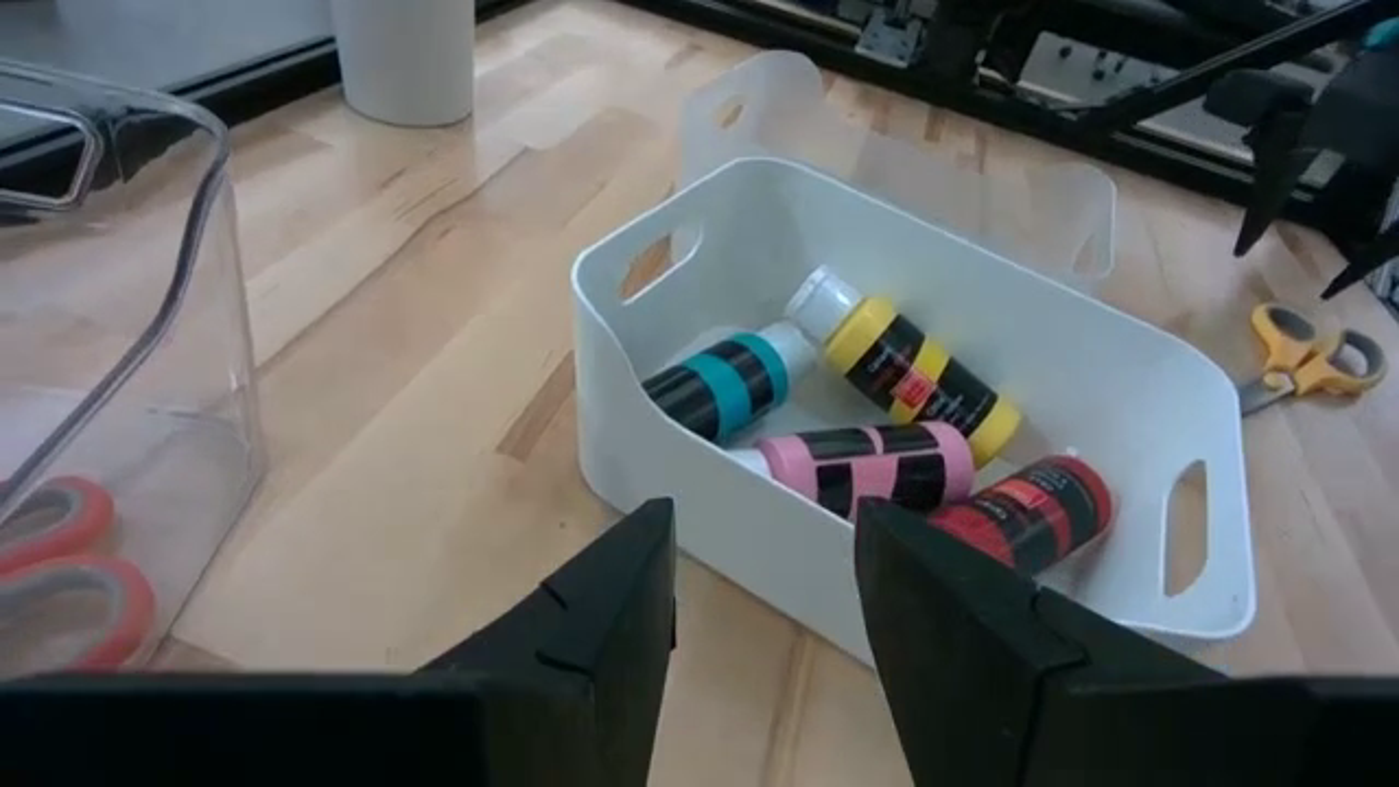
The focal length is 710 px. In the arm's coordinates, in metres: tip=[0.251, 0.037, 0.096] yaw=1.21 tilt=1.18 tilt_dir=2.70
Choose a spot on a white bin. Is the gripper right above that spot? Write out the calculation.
White bin: at (1115, 385)
Going straight down, the gripper lands at: (659, 779)
Error right in the image: about 0.154 m
Error up in the image: about 0.125 m
Image right, in the arm's axes = (cos(yaw), sin(yaw)) = (cos(1.21), sin(1.21)) = (0.353, 0.936)
Image up, in the arm's axes = (-sin(yaw), cos(yaw)) = (-0.936, 0.353)
Move = error right * image right + error up * image up = 0.154 * (0.353, 0.936) + 0.125 * (-0.936, 0.353) = (-0.063, 0.188) m
Target = tip + move = (0.251, 0.037) + (-0.063, 0.188) = (0.188, 0.225) m
Distance to move = sqrt((-0.063)^2 + 0.188^2) = 0.198 m
Lined up (within 0.02 m)? 0.198 >= 0.02, so no
